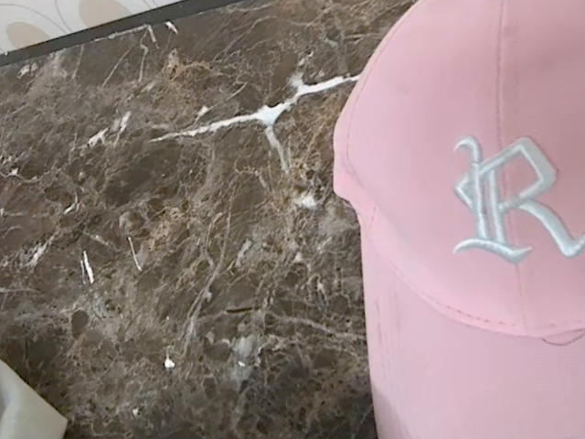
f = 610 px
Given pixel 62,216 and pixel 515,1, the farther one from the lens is pixel 62,216.
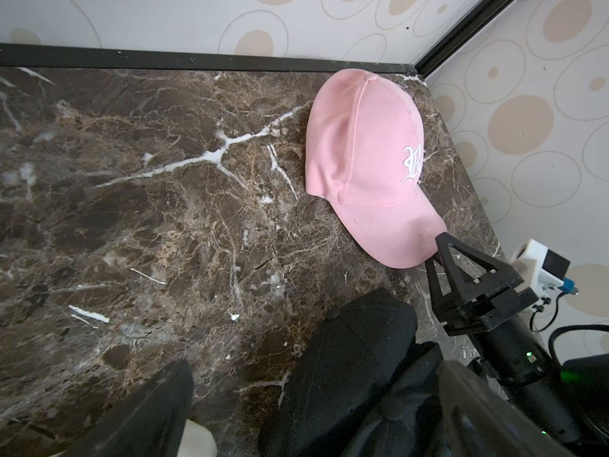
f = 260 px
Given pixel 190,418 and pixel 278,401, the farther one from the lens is pixel 278,401.
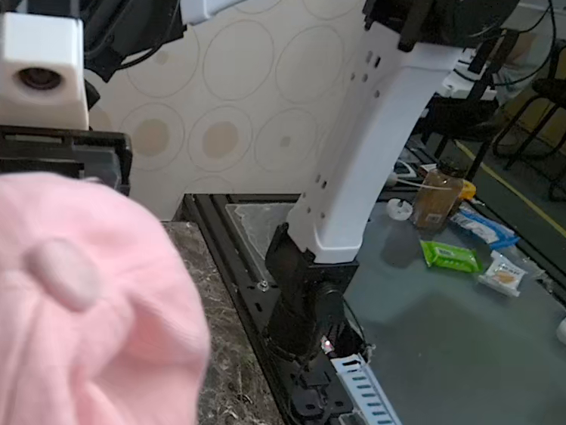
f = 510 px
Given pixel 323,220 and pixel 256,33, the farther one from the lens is pixel 256,33.
